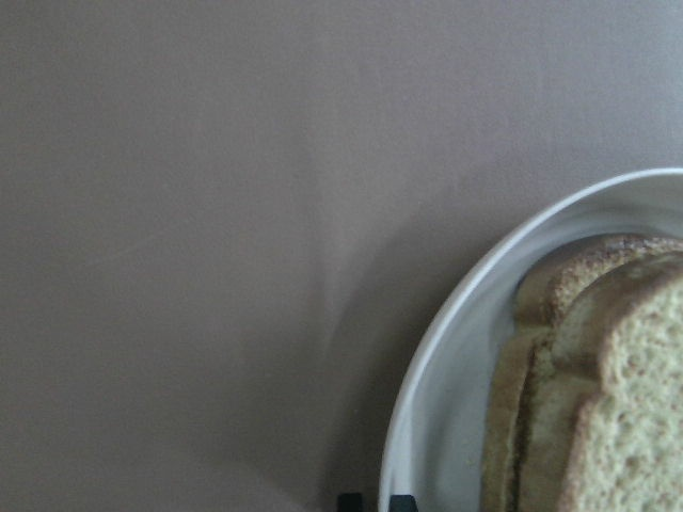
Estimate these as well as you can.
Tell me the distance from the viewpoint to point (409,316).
17.6 centimetres
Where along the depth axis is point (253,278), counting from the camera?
15.8 centimetres
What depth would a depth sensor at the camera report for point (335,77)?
16.1 centimetres
